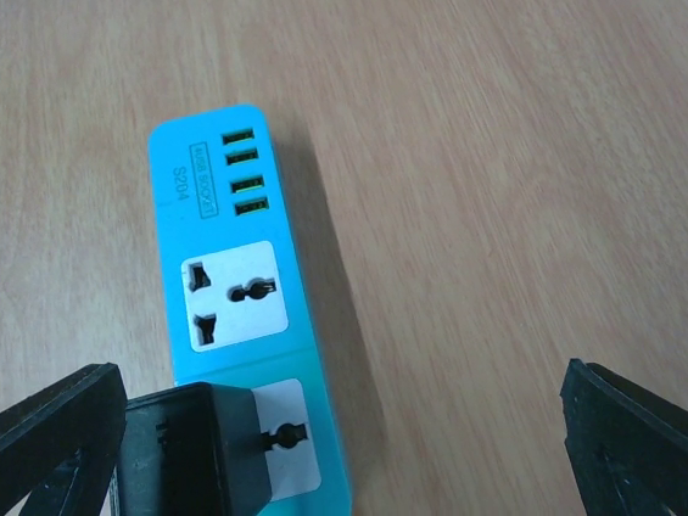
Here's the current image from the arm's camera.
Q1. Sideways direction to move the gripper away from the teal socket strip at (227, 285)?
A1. right

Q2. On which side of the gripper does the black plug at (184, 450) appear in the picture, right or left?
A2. left

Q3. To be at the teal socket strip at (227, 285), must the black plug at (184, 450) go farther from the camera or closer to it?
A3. farther

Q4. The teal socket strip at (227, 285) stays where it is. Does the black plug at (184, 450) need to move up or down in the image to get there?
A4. up

